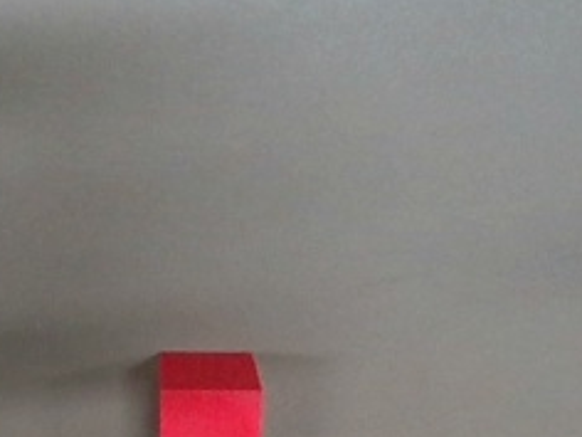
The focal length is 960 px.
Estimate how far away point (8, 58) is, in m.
0.323
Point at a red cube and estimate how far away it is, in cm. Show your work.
Location: (213, 396)
Endpoints: (161, 417), (262, 417)
Span in pixels = 262 − 161 = 101 px
Actual span ≈ 3.5 cm
Depth = focal length × actual span ÷ span in pixels = 960 × 3.5 ÷ 101 = 33.3 cm
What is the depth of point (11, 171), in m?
0.335
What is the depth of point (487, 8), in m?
0.322
